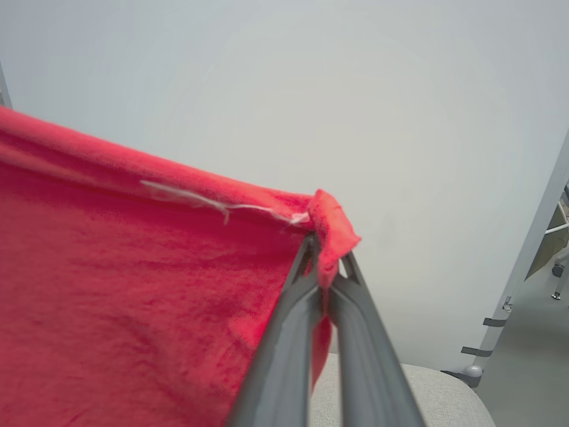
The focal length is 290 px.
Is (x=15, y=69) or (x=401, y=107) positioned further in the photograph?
(x=15, y=69)

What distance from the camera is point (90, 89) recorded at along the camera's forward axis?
0.66 m

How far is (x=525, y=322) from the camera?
1.24 meters

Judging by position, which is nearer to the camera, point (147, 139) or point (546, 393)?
point (147, 139)

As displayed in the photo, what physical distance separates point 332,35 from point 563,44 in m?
0.35

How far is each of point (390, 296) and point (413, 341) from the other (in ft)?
0.46

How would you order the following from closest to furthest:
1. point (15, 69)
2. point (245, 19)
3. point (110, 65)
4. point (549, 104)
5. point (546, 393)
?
point (549, 104)
point (245, 19)
point (110, 65)
point (15, 69)
point (546, 393)

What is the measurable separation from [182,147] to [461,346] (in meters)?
0.77

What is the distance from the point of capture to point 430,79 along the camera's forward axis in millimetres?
449

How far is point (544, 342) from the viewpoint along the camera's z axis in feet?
3.70

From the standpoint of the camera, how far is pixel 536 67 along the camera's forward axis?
0.39 meters

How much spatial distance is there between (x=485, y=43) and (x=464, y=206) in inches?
10.62

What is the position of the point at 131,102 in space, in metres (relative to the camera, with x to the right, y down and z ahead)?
(-0.319, -0.232, 0.640)

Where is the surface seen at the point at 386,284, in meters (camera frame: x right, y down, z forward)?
(0.224, 0.158, 0.624)

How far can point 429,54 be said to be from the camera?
0.44 m

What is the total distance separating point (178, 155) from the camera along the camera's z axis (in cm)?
65.6

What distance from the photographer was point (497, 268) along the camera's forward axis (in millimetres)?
535
